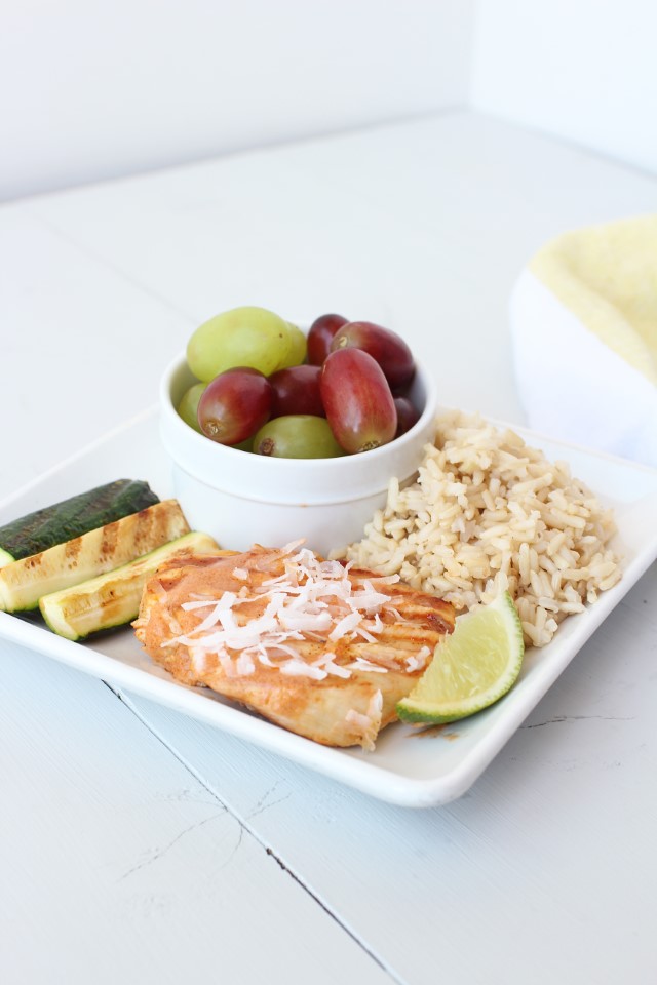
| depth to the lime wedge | 533 mm. |
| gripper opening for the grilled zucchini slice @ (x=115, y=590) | 19 mm. |
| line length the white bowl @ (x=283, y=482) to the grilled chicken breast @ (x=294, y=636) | 83 mm. |
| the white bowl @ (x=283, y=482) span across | 90 mm. |
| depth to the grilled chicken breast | 529 mm. |
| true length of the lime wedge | 50 mm. |
